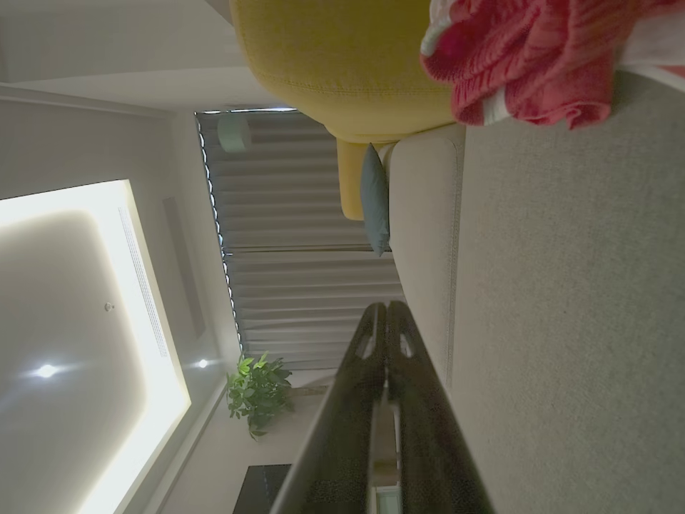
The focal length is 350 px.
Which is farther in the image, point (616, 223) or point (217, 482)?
point (217, 482)

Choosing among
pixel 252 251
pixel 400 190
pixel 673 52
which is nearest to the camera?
pixel 673 52

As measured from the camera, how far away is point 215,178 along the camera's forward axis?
3924 mm

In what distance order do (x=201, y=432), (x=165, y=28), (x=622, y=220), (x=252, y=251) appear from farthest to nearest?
(x=252, y=251), (x=201, y=432), (x=165, y=28), (x=622, y=220)

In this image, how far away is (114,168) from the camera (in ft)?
9.571

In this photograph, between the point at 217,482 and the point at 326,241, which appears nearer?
the point at 217,482

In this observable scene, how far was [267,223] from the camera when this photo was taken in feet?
13.177

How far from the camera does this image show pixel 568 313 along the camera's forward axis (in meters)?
0.175

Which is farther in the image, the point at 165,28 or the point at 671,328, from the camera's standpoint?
the point at 165,28

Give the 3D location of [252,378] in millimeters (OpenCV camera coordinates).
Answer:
(-930, 1266, 3698)

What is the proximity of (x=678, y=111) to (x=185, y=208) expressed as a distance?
4169 mm

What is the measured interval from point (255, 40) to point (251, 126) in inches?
137.67

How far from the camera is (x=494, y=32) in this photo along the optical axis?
13.5 centimetres

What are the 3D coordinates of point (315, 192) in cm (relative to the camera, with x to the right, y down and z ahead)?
(-28.4, -68.9, 389.7)

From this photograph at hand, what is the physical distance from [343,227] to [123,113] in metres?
2.142

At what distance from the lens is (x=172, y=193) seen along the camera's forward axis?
364.5 centimetres

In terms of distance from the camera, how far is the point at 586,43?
0.298ft

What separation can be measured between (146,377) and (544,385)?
3.336 m

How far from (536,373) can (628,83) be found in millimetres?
165

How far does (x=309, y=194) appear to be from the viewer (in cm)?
391.0

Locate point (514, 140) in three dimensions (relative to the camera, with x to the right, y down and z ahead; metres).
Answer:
(0.120, -0.082, 0.239)

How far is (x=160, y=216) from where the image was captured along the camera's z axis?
11.267ft

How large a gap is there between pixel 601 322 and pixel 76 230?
9.787 feet
